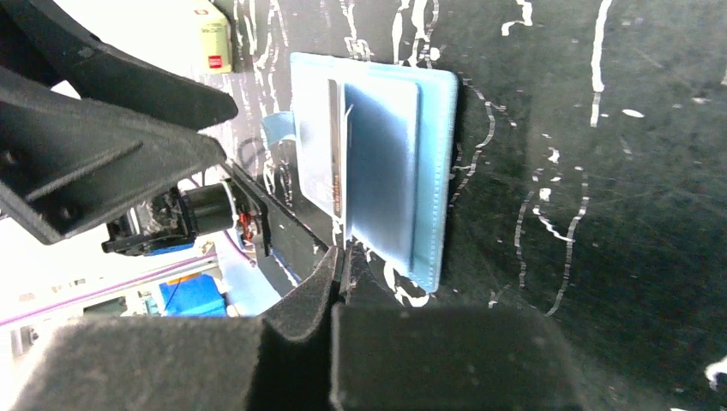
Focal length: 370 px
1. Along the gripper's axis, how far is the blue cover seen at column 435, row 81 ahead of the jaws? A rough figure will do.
around 54 mm
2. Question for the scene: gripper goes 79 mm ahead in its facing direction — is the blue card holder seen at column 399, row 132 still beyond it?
nope
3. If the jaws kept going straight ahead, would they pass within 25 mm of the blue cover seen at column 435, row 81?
nope
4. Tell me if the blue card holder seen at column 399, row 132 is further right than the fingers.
yep
